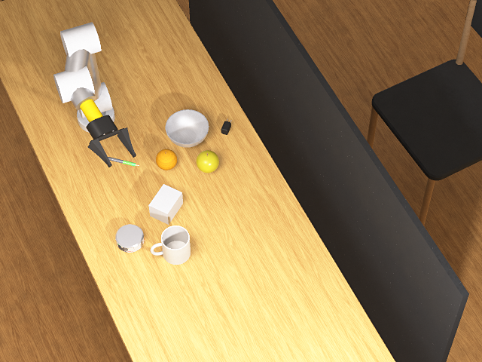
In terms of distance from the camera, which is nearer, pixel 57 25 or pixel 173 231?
pixel 173 231

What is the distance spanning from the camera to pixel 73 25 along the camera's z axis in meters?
3.964

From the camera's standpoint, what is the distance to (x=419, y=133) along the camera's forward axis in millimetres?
4237

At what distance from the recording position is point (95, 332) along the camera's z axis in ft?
14.086

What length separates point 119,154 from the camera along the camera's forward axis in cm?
365.6

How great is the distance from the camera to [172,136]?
367.9cm

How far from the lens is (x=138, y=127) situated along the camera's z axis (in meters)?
3.716

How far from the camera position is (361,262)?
3.705 metres

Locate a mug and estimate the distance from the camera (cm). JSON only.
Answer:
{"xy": [174, 245], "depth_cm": 346.2}

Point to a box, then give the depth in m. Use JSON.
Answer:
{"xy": [166, 204], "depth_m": 3.475}

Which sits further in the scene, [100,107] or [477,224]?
[477,224]

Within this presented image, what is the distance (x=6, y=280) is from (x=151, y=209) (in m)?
1.169

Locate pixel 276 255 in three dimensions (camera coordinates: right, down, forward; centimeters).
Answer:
(10.6, 22.4, 344.7)

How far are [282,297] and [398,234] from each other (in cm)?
38.7

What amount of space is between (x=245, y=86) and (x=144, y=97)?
0.534 m

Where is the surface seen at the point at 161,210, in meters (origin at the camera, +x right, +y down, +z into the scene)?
(-0.241, 0.090, 3.462)

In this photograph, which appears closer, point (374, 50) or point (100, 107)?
point (100, 107)

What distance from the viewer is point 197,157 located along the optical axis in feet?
11.770

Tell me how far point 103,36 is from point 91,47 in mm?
509
